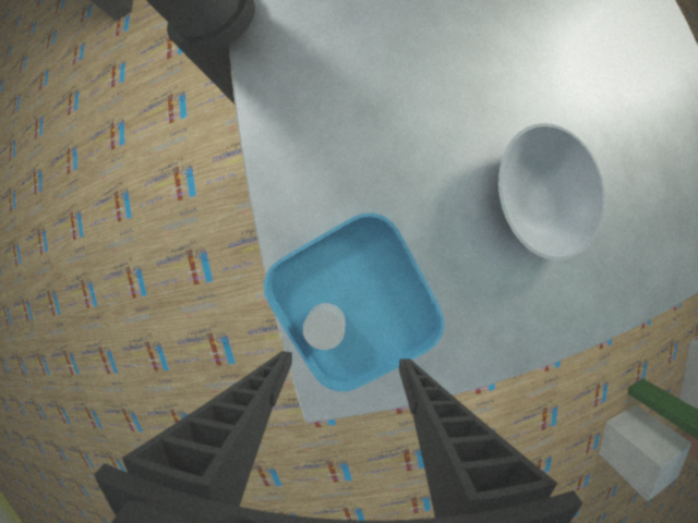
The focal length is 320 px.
How far off is the surface at column 434, row 323 from the bowl at column 551, row 191, in cm?
Around 16.0 centimeters
How much distance separates the camera from the tray at column 364, row 296, in cm?
Around 25.4 centimeters
What distance separates the bowl at column 551, row 191 from the camera, in cm?
Around 24.2 centimeters
How far from the camera would you say the cap at column 324, row 326 is, in cm?
Around 23.3 centimeters
Along the viewing direction, how far away is the surface at column 434, row 323, in cm?
Around 25.5 centimeters
